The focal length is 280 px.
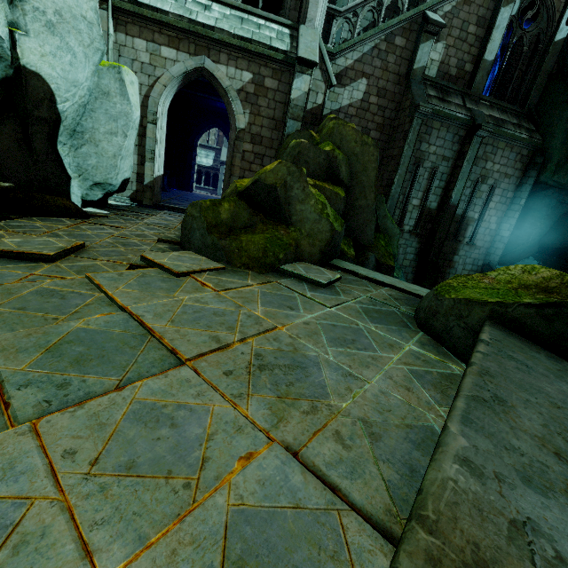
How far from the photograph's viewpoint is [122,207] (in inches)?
391

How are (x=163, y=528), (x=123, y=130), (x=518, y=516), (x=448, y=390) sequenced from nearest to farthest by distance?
1. (x=518, y=516)
2. (x=163, y=528)
3. (x=448, y=390)
4. (x=123, y=130)

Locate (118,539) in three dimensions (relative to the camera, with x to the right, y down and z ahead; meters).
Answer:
(-0.74, 1.14, 1.27)

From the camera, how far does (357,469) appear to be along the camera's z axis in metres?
1.81

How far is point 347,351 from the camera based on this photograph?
333 centimetres

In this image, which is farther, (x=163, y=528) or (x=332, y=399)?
(x=332, y=399)

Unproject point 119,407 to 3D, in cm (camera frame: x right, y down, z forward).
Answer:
(-112, 84, 193)

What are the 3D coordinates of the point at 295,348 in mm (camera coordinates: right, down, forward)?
(132, 708, 3123)

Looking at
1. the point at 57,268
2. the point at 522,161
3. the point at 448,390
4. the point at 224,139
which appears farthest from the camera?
the point at 224,139

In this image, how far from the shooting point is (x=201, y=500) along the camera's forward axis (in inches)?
58.8

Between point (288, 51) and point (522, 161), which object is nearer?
point (288, 51)

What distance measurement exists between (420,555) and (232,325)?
2.63 meters

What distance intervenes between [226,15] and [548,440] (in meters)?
13.7

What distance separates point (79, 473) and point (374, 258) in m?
8.97

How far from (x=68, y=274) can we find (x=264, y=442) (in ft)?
12.2

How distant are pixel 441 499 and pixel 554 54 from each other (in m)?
20.3

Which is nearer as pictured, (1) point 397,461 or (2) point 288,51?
(1) point 397,461

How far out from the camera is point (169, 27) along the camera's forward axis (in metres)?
9.55

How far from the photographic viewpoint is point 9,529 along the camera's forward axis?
1212 mm

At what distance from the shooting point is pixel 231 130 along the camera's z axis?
36.3ft

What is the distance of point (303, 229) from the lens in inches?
263

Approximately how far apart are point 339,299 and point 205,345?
2.82 meters

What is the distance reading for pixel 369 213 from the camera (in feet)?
30.9
